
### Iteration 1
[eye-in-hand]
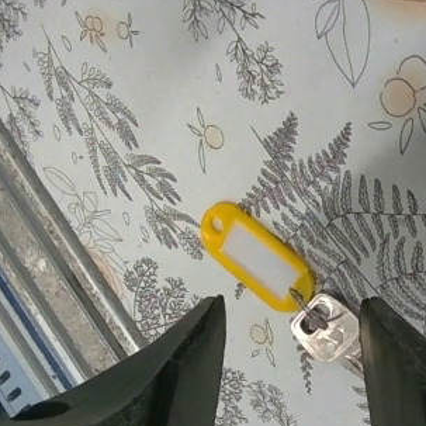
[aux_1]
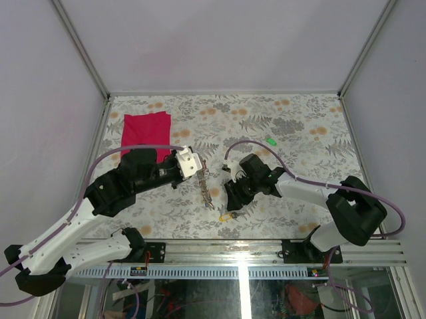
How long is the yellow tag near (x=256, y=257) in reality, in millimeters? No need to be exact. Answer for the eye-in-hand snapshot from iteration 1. I'd say 49 millimeters.

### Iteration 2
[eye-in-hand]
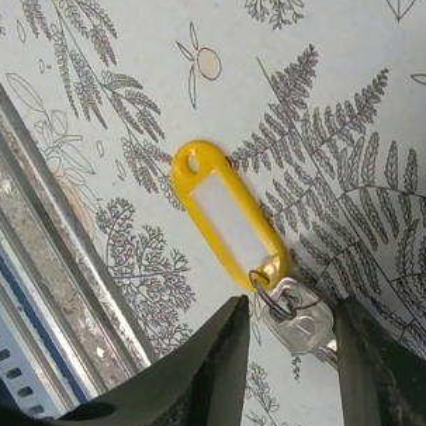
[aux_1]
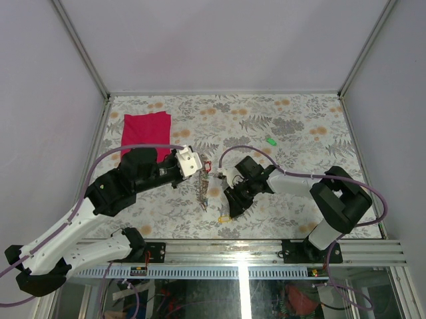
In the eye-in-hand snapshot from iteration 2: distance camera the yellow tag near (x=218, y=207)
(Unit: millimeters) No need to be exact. 161 millimeters from the camera.
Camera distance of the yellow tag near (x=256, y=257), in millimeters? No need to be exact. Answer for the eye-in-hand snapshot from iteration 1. 192 millimeters.
